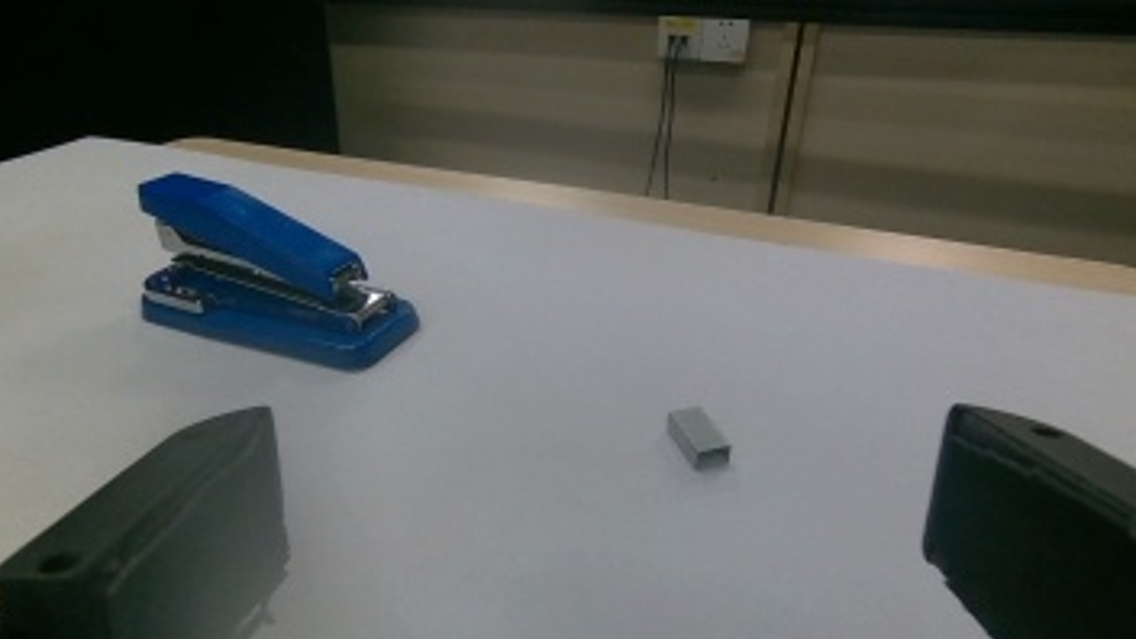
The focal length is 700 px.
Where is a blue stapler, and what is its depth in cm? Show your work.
Position in the image: (263, 288)
Endpoints: (255, 348), (288, 216)
Size in the image = sqrt((288 - 255)^2 + (348 - 216)^2) = 136 px
True size: about 5.9 cm
Depth = focal length * true size / size in the image = 700 * 5.9 / 136 = 30.4 cm
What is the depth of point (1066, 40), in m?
1.144
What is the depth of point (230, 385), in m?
0.284
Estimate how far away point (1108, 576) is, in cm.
6.6
